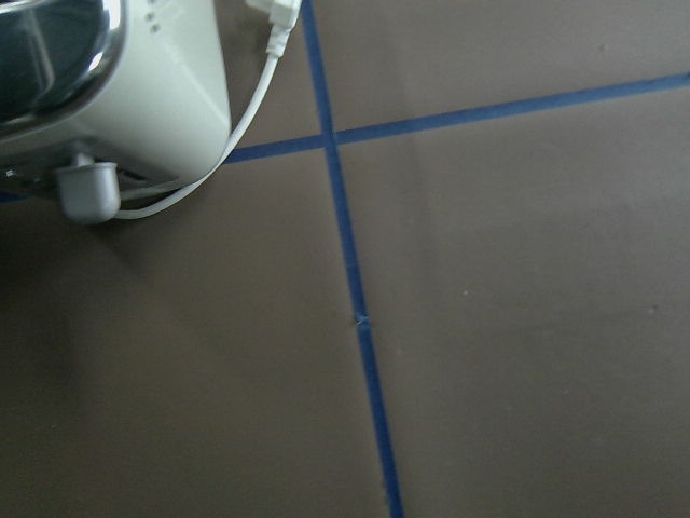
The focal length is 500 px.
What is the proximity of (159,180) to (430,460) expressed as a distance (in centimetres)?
26.3

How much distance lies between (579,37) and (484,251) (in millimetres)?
169

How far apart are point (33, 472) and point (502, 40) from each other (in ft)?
1.515

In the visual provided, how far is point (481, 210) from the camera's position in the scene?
35.9cm

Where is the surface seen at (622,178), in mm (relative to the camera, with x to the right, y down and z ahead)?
(197, -59, 357)

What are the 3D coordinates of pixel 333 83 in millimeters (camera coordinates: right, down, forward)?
(-9, -129, 363)

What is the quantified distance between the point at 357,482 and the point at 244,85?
0.972 ft

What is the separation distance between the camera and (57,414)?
36.3 cm

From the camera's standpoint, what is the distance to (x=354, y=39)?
1.193 feet

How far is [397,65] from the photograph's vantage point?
1.189ft

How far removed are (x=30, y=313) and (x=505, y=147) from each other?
36.4cm

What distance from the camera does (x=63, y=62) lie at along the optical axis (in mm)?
182

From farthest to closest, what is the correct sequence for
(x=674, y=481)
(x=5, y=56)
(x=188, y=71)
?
1. (x=674, y=481)
2. (x=188, y=71)
3. (x=5, y=56)

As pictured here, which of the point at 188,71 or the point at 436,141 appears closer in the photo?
the point at 188,71

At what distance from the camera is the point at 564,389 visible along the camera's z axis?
1.165ft

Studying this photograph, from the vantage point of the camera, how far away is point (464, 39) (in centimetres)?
36.1

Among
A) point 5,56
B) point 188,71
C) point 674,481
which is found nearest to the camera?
point 5,56

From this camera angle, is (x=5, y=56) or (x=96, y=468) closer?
(x=5, y=56)

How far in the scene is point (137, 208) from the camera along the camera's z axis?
36.1 cm

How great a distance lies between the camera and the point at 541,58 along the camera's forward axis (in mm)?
360

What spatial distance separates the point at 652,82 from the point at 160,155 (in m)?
0.339

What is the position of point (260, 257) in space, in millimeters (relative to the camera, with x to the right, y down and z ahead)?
(-61, -3, 362)

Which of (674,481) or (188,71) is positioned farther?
(674,481)
